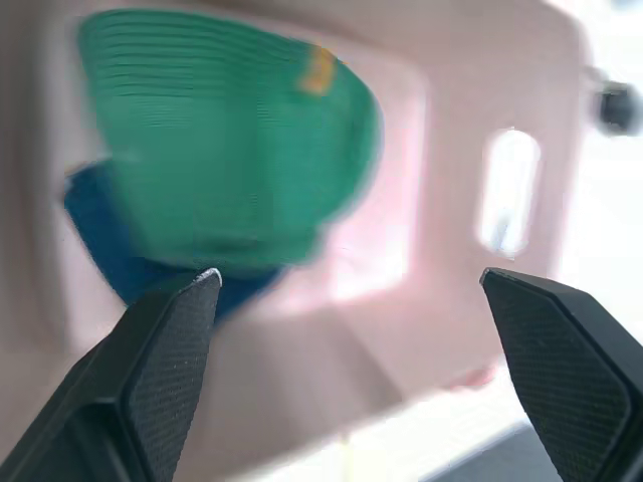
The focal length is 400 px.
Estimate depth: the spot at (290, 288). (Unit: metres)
0.238
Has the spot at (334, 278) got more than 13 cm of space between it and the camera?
yes
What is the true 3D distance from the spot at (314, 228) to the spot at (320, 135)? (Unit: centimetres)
4.2
